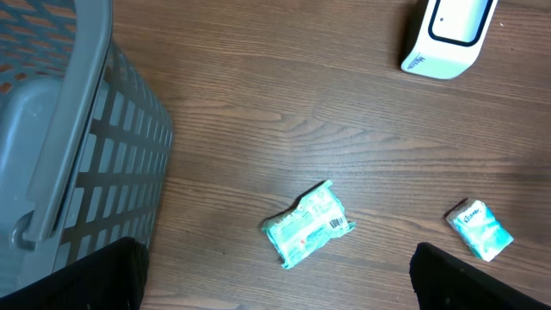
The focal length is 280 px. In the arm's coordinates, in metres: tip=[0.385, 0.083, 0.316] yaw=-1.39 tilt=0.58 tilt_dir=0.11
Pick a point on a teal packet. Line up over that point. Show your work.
Teal packet: at (301, 229)
Going straight down, the gripper lands at: (265, 204)
Gap right in the image ≈ 0.049 m
Gap up in the image ≈ -0.032 m
Image right, in the arm's axes = (cos(yaw), sin(yaw)) = (cos(-1.39), sin(-1.39)) = (0.180, -0.984)
Image up, in the arm's axes = (-sin(yaw), cos(yaw)) = (0.984, 0.180)
Move = gap right · image right + gap up · image up = 0.049 · (0.180, -0.984) + (-0.032) · (0.984, 0.180) = (-0.023, -0.054) m
Target = tip + move = (0.385, 0.083) + (-0.023, -0.054) = (0.362, 0.029) m
Length of the move = √((-0.023)² + (-0.054)²) = 0.059 m
Already lined up (within 0.02 m)? 0.059 ≥ 0.02, so no
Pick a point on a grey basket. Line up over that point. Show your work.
Grey basket: at (102, 164)
Going straight down, the gripper lands at: (265, 204)
Gap right in the image ≈ -0.120 m
Gap up in the image ≈ 0.038 m
Image right, in the arm's axes = (cos(yaw), sin(yaw)) = (cos(-1.39), sin(-1.39)) = (0.180, -0.984)
Image up, in the arm's axes = (-sin(yaw), cos(yaw)) = (0.984, 0.180)
Move = gap right · image right + gap up · image up = -0.120 · (0.180, -0.984) + 0.038 · (0.984, 0.180) = (0.016, 0.125) m
Target = tip + move = (0.385, 0.083) + (0.016, 0.125) = (0.401, 0.208) m
Length of the move = √(0.016² + 0.125²) = 0.126 m
Already lined up (within 0.02 m)? 0.126 ≥ 0.02, so no
